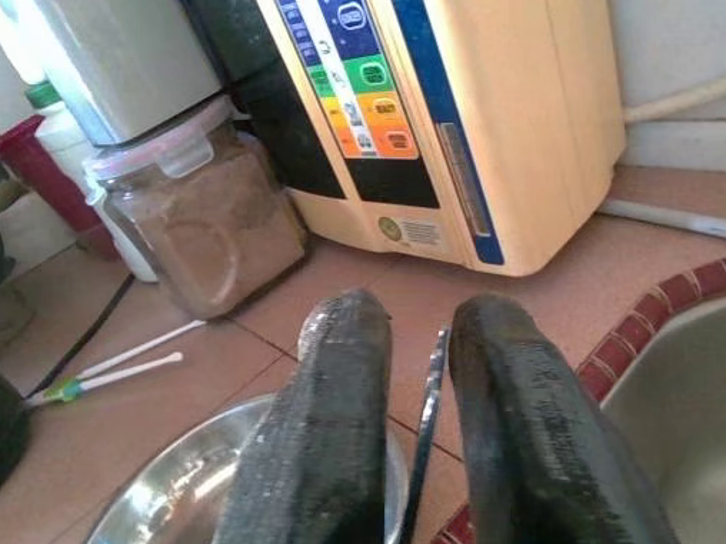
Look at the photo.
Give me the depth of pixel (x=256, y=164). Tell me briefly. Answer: About 0.436 meters from the camera.
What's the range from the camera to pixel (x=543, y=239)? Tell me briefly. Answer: Somewhere near 0.324 meters.
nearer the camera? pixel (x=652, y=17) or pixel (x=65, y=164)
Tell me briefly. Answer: Going with pixel (x=652, y=17).
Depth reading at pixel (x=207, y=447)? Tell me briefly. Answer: The depth is 0.318 meters.
